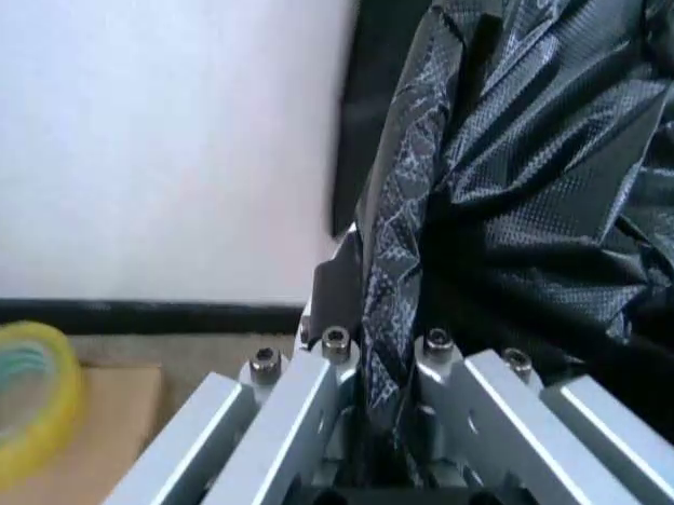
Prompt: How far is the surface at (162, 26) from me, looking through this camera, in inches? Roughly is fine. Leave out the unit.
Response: 12

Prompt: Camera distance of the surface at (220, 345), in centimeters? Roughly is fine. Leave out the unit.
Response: 53

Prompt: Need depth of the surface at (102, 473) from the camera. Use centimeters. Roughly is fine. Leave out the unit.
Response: 36

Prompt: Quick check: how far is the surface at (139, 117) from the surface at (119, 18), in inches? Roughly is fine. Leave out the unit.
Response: 3

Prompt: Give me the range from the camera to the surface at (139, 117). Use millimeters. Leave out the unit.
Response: 348

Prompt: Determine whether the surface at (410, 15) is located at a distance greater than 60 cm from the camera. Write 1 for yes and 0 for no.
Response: 0

